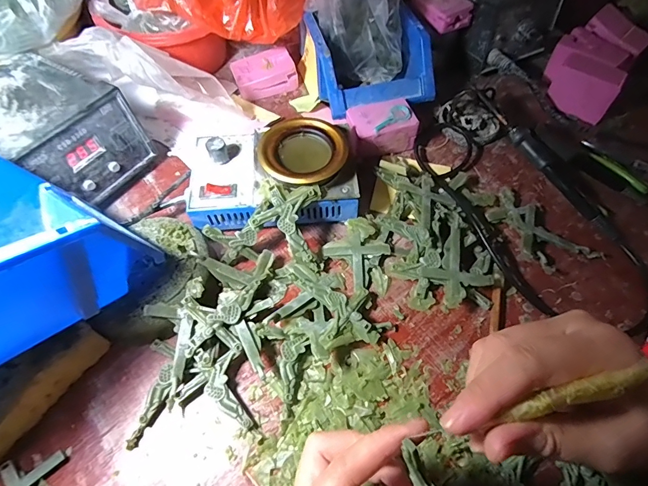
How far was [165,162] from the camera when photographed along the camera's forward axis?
0.431 m

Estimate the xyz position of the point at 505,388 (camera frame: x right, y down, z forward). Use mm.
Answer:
(81, 65, 170)

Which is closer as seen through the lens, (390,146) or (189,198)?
(189,198)

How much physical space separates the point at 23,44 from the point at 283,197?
298 millimetres

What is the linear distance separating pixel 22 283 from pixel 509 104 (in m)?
0.502

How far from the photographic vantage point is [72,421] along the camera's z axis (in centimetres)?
29.9

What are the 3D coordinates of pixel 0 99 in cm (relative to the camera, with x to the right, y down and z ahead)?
(-27.4, -12.3, 35.8)

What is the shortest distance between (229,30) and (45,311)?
32.8cm

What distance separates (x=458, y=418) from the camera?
173 mm

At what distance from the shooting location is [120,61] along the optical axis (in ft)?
1.244

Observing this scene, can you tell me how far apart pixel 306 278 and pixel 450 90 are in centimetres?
32.6

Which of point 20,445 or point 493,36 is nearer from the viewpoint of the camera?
point 20,445

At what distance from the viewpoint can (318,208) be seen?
1.174 feet

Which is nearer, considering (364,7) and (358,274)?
(358,274)

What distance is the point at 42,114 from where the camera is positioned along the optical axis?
34.0 cm

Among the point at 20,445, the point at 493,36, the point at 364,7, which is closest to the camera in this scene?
the point at 20,445

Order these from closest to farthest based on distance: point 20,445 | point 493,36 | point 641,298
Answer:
point 20,445 < point 641,298 < point 493,36

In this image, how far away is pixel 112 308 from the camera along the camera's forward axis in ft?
1.002

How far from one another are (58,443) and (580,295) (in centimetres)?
42.7

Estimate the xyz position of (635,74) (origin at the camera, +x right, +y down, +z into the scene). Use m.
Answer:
(0.405, -0.218, 0.481)

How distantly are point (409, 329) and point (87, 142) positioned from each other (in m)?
0.321

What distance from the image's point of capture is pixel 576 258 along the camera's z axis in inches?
13.95

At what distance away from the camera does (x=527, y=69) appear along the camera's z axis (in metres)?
0.525
